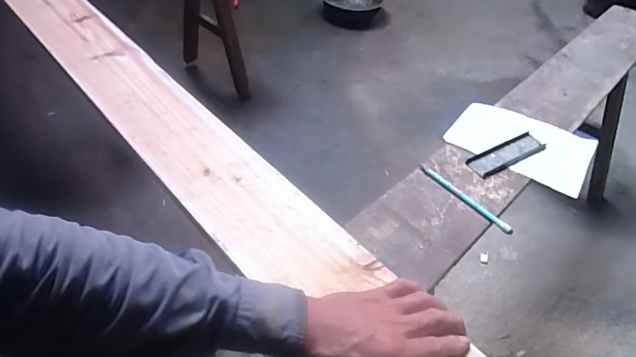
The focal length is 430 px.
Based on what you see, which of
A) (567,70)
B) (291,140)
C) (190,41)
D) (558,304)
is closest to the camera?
(567,70)

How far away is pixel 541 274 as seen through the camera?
3.516ft

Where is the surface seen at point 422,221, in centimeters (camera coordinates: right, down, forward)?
(13.8, 5.7, 56.5)

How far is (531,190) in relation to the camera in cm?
126.6

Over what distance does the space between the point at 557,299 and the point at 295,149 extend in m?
0.857

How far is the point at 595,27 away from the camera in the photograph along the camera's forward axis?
1010 millimetres

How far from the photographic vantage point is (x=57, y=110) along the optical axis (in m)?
1.374

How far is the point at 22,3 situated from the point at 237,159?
0.627m

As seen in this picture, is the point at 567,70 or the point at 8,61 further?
the point at 8,61

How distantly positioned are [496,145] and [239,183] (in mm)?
410

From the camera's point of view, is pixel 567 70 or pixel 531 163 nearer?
pixel 531 163

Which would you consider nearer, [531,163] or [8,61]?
[531,163]

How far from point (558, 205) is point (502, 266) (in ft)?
0.989

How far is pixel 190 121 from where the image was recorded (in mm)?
627

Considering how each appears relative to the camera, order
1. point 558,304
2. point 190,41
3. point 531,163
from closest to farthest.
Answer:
point 531,163 < point 558,304 < point 190,41

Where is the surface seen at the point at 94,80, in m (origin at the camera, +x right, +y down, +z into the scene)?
(-0.359, -0.158, 0.683)

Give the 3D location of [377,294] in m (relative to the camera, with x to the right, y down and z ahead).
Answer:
(0.061, 0.119, 0.438)

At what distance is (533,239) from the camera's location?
1.143 metres

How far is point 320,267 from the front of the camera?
483 mm

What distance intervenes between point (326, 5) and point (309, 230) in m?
1.840

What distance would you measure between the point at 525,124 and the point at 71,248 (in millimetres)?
682

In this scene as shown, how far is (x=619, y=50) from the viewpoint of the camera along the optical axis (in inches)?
36.78

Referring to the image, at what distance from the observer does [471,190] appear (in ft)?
2.015
